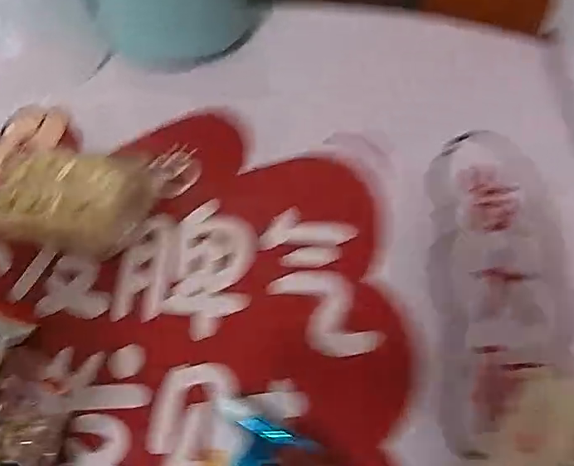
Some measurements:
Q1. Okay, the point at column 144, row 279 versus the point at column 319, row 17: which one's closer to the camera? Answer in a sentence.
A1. The nearer one is the point at column 144, row 279.

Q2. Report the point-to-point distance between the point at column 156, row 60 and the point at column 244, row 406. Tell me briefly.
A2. Best guess: 26.2 centimetres.

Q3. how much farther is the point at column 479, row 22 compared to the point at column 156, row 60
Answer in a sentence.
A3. The point at column 479, row 22 is 6.1 centimetres farther back.

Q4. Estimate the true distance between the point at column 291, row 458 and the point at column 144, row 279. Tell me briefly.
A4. 13.0 centimetres or so.

